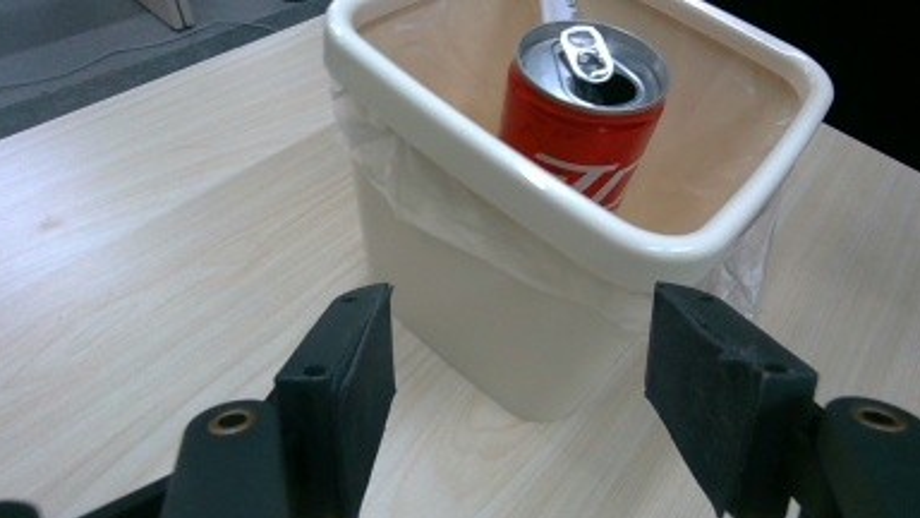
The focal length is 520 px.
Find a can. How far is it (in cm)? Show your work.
Position in the image: (588, 75)
Edge pixels: (508, 69), (651, 136)
Apparent size = sqrt((651 - 508)^2 + (136 - 69)^2) = 158 px
Physical size ≈ 5.4 cm
Depth = focal length * physical size / apparent size = 520 * 5.4 / 158 = 17.8 cm
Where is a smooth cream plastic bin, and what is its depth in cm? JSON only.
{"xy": [523, 269], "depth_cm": 17.5}
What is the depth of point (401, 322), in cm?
28.7
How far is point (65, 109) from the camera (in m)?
1.257
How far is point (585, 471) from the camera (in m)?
0.255
